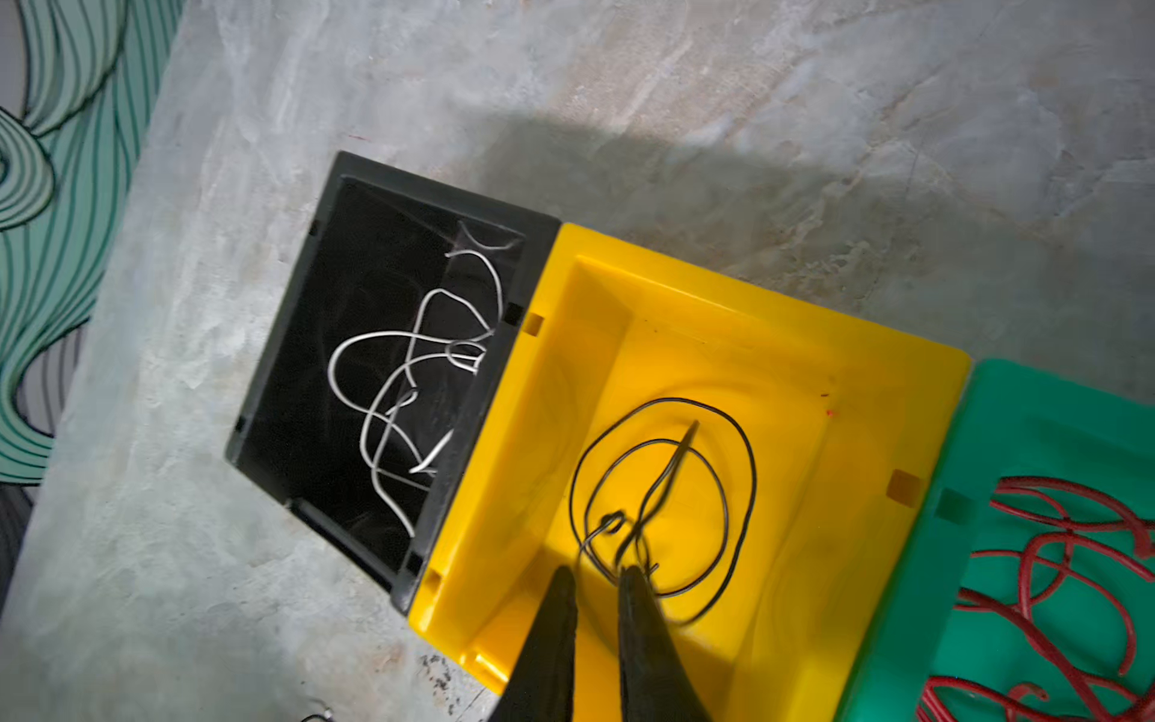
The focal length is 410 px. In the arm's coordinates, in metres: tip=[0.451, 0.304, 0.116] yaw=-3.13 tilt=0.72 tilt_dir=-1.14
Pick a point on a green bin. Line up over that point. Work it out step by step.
Green bin: pixel (1032, 399)
Going straight down, the gripper lands at: (664, 510)
Error right in the picture ~ 0.098 m
Error up in the picture ~ 0.040 m
Picture right, in the arm's axes = (cos(yaw), sin(yaw)) = (cos(-3.13), sin(-3.13)) = (-1.000, -0.012)
Picture up, in the arm's axes = (-sin(yaw), cos(yaw)) = (0.012, -1.000)
Move = error right * picture right + error up * picture up = 0.098 * (-1.000, -0.012) + 0.040 * (0.012, -1.000) = (-0.098, -0.041) m
Target = tip + move = (0.451, 0.304) + (-0.098, -0.041) = (0.353, 0.263) m
Distance to move = sqrt((-0.098)**2 + (-0.041)**2) = 0.106 m
Lined up already (within 0.02 m)? 0.106 >= 0.02, so no
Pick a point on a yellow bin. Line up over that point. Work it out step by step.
Yellow bin: pixel (751, 300)
Going straight down, the gripper lands at: (664, 510)
Error right in the picture ~ 0.041 m
Error up in the picture ~ 0.068 m
Picture right, in the arm's axes = (cos(yaw), sin(yaw)) = (cos(-3.13), sin(-3.13)) = (-1.000, -0.012)
Picture up, in the arm's axes = (-sin(yaw), cos(yaw)) = (0.012, -1.000)
Move = error right * picture right + error up * picture up = 0.041 * (-1.000, -0.012) + 0.068 * (0.012, -1.000) = (-0.040, -0.068) m
Target = tip + move = (0.451, 0.304) + (-0.040, -0.068) = (0.411, 0.236) m
Distance to move = sqrt((-0.040)**2 + (-0.068)**2) = 0.079 m
Lined up already (within 0.02 m)? 0.079 >= 0.02, so no
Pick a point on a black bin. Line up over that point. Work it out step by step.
Black bin: pixel (437, 194)
Going straight down, the gripper lands at: (664, 510)
Error right in the picture ~ -0.071 m
Error up in the picture ~ 0.121 m
Picture right, in the arm's axes = (cos(yaw), sin(yaw)) = (cos(-3.13), sin(-3.13)) = (-1.000, -0.012)
Picture up, in the arm's axes = (-sin(yaw), cos(yaw)) = (0.012, -1.000)
Move = error right * picture right + error up * picture up = -0.071 * (-1.000, -0.012) + 0.121 * (0.012, -1.000) = (0.072, -0.120) m
Target = tip + move = (0.451, 0.304) + (0.072, -0.120) = (0.523, 0.184) m
Distance to move = sqrt(0.072**2 + (-0.120)**2) = 0.140 m
Lined up already (within 0.02 m)? 0.140 >= 0.02, so no
